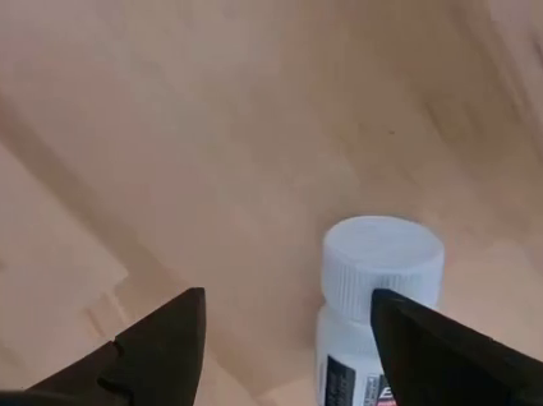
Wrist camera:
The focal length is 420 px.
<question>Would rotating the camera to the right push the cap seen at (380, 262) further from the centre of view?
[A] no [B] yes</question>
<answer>[A] no</answer>
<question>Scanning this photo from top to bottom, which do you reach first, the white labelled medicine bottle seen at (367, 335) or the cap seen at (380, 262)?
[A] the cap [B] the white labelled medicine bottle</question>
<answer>[A] the cap</answer>
